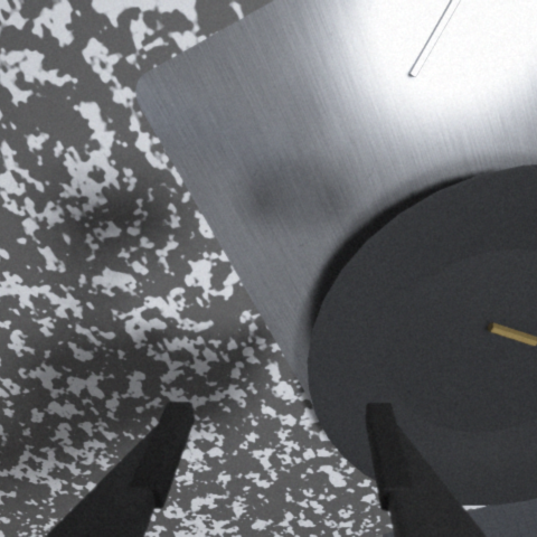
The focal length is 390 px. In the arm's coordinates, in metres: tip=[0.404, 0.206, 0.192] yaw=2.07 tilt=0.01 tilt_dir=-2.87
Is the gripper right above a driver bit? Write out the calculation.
Driver bit: pixel (433, 37)
Spot straight below the gripper: (292, 269)
Error right in the image ~ 0.074 m
Error up in the image ~ 0.129 m
Image right, in the arm's axes = (cos(yaw), sin(yaw)) = (cos(2.07), sin(2.07)) = (-0.479, 0.878)
Image up, in the arm's axes = (-sin(yaw), cos(yaw)) = (-0.878, -0.479)
Move = error right * image right + error up * image up = 0.074 * (-0.479, 0.878) + 0.129 * (-0.878, -0.479) = (-0.149, 0.003) m
Goal = tip + move = (0.404, 0.206) + (-0.149, 0.003) = (0.255, 0.209) m
Distance to move = sqrt((-0.149)**2 + 0.003**2) = 0.149 m
Lined up (within 0.02 m)? 0.149 >= 0.02, so no
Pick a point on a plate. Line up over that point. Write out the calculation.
Plate: pixel (483, 385)
Spot straight below the gripper: (292, 269)
Error right in the image ~ 0.138 m
Error up in the image ~ -0.090 m
Image right, in the arm's axes = (cos(yaw), sin(yaw)) = (cos(2.07), sin(2.07)) = (-0.479, 0.878)
Image up, in the arm's axes = (-sin(yaw), cos(yaw)) = (-0.878, -0.479)
Move = error right * image right + error up * image up = 0.138 * (-0.479, 0.878) + (-0.090) * (-0.878, -0.479) = (0.013, 0.164) m
Goal = tip + move = (0.404, 0.206) + (0.013, 0.164) = (0.417, 0.370) m
Distance to move = sqrt(0.013**2 + 0.164**2) = 0.165 m
Lined up to begin with (within 0.02 m)? 0.165 >= 0.02, so no
